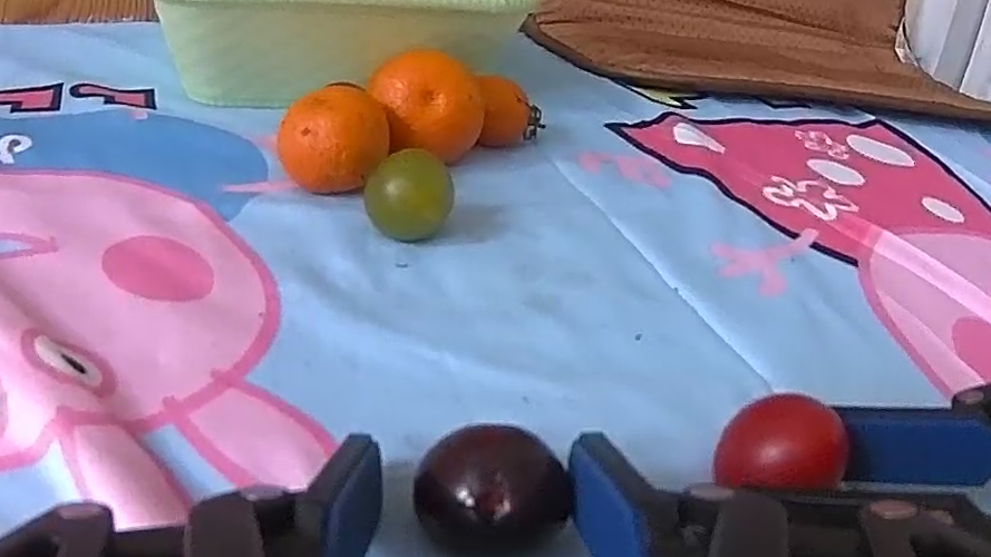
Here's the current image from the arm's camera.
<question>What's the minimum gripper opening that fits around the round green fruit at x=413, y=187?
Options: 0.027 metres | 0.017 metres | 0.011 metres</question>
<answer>0.027 metres</answer>
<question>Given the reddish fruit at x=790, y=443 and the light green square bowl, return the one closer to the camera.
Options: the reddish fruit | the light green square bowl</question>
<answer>the reddish fruit</answer>
